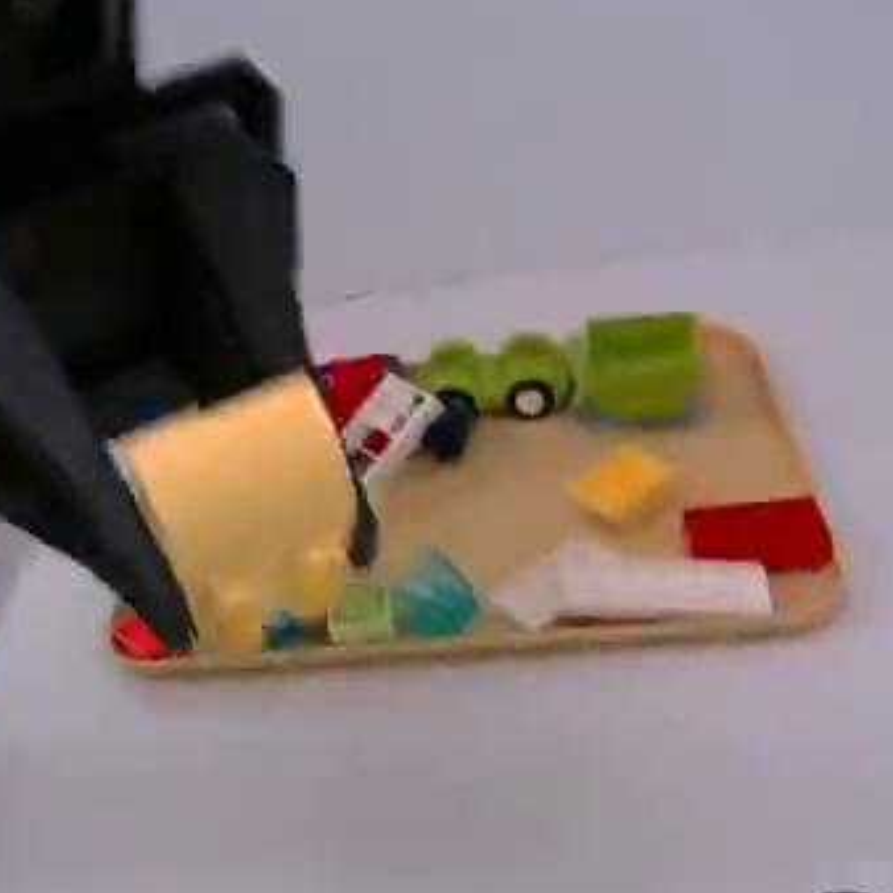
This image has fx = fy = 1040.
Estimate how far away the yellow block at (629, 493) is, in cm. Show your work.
Actual size ≈ 3.7 cm
Opposite edges: (606, 463), (646, 515)
Apparent size = √((646 − 606)² + (515 − 463)²) = 66 px
Distance from the camera = focal length × actual size / apparent size = 1040 × 3.7 / 66 = 58.3 cm
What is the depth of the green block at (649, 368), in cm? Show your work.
Actual size ≈ 6.6 cm
Opposite edges: (579, 368), (698, 368)
Apparent size = 698 − 579 = 119 px
Distance from the camera = focal length × actual size / apparent size = 1040 × 6.6 / 119 = 57.7 cm
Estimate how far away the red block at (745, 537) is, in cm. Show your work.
Actual size ≈ 6.5 cm
Opposite edges: (688, 541), (828, 532)
Apparent size = √((828 − 688)² + (541 − 532)²) = 140 px
Distance from the camera = focal length × actual size / apparent size = 1040 × 6.5 / 140 = 48.3 cm
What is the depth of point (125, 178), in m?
0.191
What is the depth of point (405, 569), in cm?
57.6
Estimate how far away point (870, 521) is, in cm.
53.2
